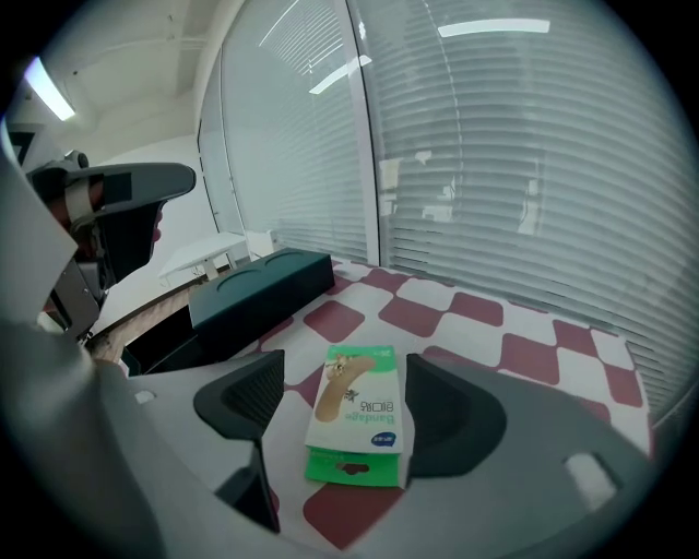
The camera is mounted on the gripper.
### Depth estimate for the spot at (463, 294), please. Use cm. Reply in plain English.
Approximately 24.9cm.

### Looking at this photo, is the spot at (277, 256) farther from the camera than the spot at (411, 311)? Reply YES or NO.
YES

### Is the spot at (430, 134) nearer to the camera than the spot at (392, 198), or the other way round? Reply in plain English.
The closer one is the spot at (430, 134).

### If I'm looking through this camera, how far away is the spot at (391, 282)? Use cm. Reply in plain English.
Estimated at 31.0cm.

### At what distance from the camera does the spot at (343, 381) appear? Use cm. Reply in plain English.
13.4cm, roughly.

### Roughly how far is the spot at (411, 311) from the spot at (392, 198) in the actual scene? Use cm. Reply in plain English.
They're about 22.4cm apart.

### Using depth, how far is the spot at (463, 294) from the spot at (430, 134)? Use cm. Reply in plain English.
Best guess: 27.4cm.

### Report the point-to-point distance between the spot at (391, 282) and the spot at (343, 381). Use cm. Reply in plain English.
Best guess: 21.3cm.

